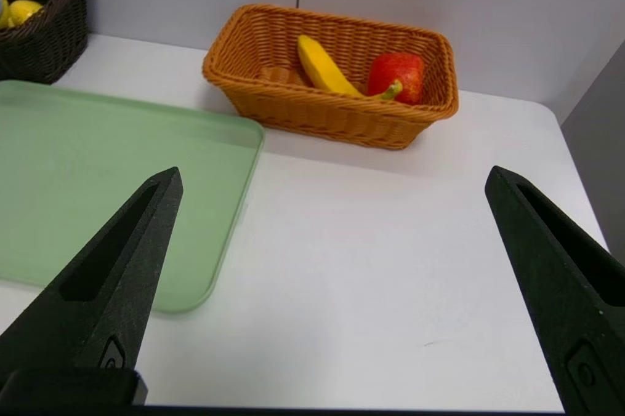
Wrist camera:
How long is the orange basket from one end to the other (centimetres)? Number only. 29.0
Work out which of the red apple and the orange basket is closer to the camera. red apple
